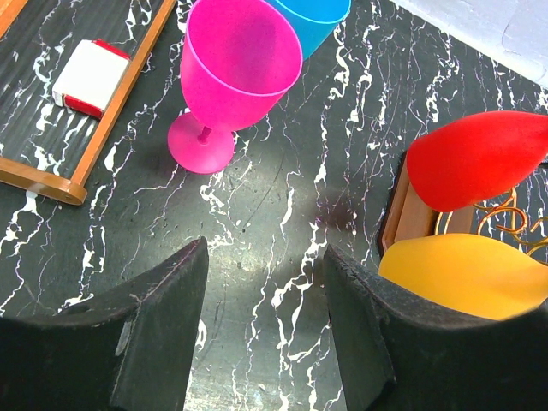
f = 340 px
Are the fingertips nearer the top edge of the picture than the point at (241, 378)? Yes
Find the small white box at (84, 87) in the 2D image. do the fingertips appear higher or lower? Lower
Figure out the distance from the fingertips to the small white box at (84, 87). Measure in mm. Roughly 280 millimeters
